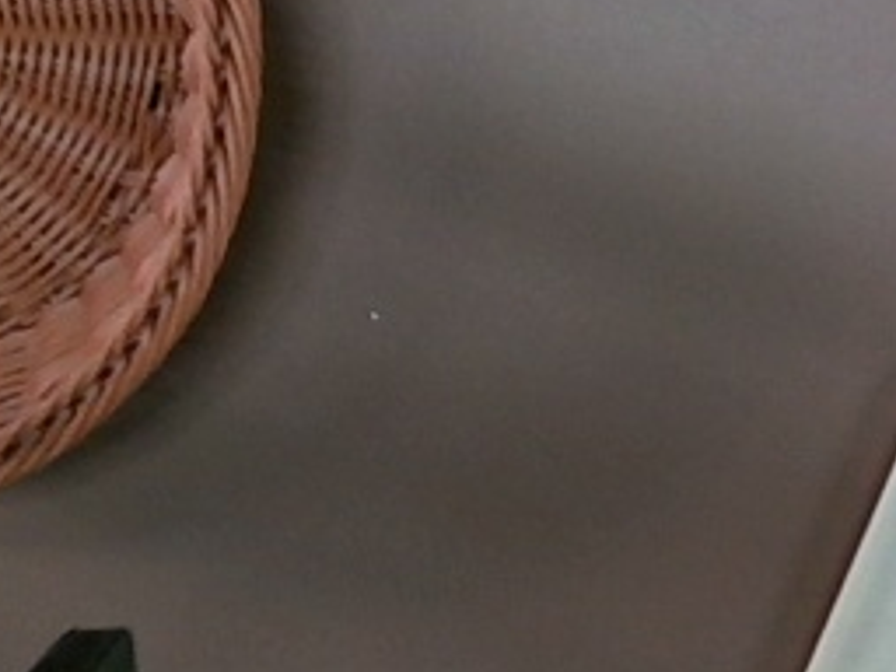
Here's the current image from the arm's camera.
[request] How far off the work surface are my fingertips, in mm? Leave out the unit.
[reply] 271
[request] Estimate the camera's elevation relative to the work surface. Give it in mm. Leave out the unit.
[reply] 425
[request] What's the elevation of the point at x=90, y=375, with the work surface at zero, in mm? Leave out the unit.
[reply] 48
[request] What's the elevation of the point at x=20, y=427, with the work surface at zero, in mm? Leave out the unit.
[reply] 49
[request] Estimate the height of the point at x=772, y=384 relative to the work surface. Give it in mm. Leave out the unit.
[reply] 0
